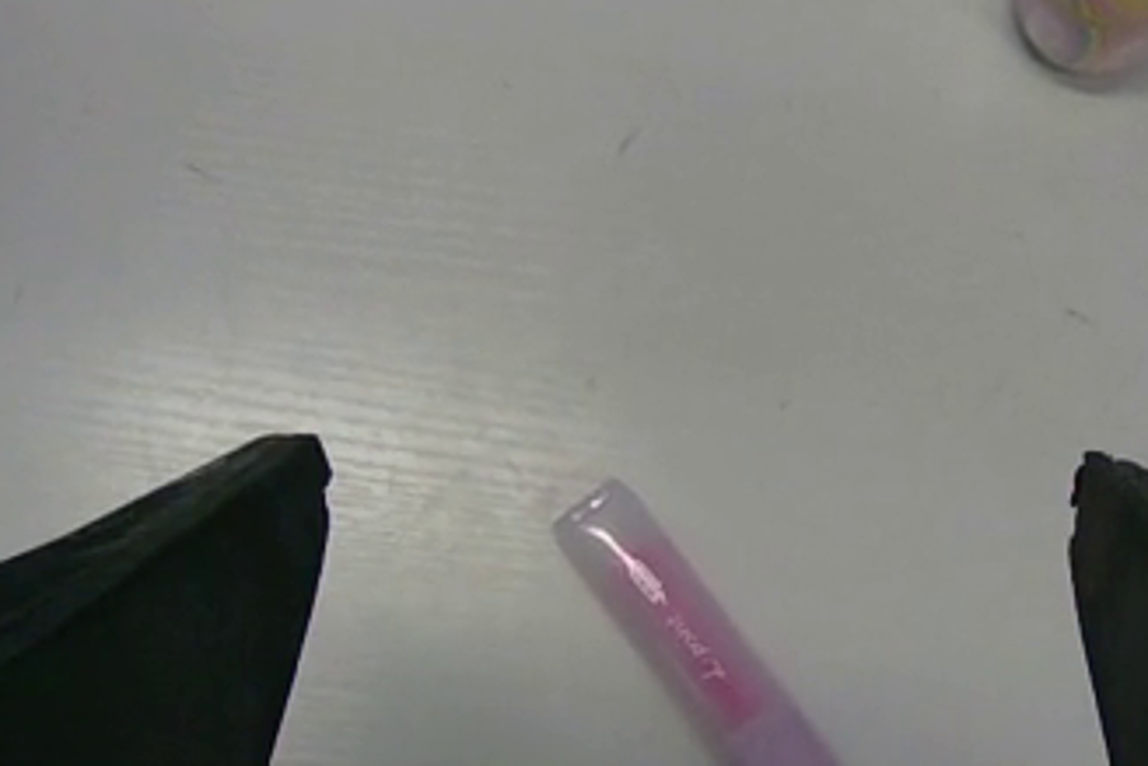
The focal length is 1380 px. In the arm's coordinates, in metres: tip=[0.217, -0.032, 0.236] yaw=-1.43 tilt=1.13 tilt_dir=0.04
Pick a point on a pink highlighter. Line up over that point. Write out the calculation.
Pink highlighter: pixel (610, 536)
Spot straight below the gripper: (553, 579)
Gap right in the picture ~ 0.014 m
Gap up in the picture ~ 0.010 m
Picture right, in the arm's axes = (cos(yaw), sin(yaw)) = (cos(-1.43), sin(-1.43)) = (0.140, -0.990)
Picture up, in the arm's axes = (-sin(yaw), cos(yaw)) = (0.990, 0.140)
Move = gap right * picture right + gap up * picture up = 0.014 * (0.140, -0.990) + 0.010 * (0.990, 0.140) = (0.012, -0.012) m
Target = tip + move = (0.217, -0.032) + (0.012, -0.012) = (0.229, -0.044) m
Distance to move = sqrt(0.012**2 + (-0.012)**2) = 0.017 m
Lined up to begin with (within 0.02 m)? 0.017 < 0.02, so yes
